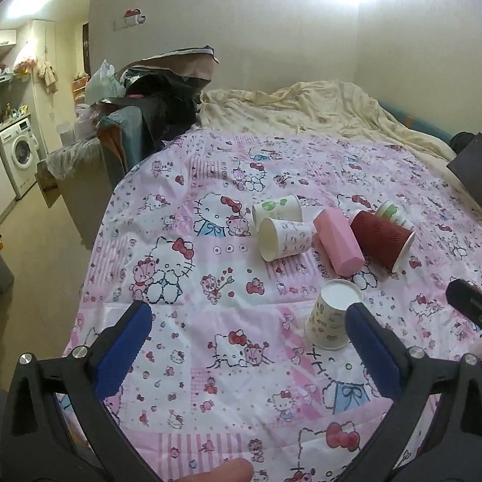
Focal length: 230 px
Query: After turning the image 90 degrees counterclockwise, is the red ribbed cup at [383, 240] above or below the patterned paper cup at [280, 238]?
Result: Above.
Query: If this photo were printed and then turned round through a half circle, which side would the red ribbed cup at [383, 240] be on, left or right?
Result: Left.
